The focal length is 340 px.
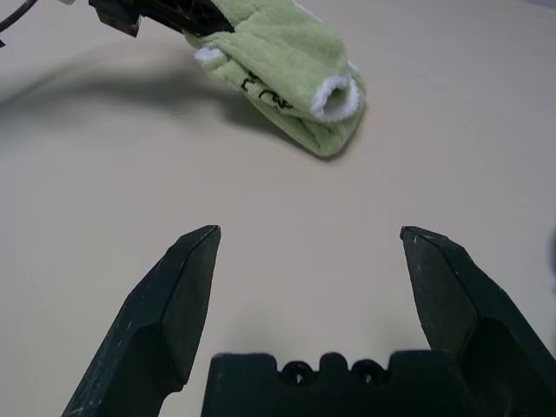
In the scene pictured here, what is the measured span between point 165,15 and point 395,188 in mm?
230

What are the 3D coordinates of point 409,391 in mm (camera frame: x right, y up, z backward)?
(22, -30, -56)

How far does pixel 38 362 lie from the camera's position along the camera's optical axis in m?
0.16

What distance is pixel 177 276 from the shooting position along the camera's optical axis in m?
0.09

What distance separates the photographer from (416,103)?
1.251ft

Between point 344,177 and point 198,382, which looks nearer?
point 198,382

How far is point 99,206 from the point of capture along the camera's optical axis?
22.2cm

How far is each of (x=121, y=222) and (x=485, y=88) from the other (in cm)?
46.3

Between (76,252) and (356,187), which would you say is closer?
(76,252)

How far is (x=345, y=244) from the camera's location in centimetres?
23.0

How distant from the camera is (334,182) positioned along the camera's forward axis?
0.890 ft

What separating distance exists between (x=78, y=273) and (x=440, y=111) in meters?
0.38

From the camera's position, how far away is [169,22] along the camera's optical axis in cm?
27.6

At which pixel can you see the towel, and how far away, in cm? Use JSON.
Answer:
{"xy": [287, 69], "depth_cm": 26.1}

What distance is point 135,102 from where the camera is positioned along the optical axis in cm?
30.8

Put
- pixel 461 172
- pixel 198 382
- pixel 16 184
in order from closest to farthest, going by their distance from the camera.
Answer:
pixel 198 382 < pixel 16 184 < pixel 461 172

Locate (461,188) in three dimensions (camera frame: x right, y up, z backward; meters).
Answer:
(0.159, 0.019, -0.289)

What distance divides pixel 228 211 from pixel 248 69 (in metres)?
0.12
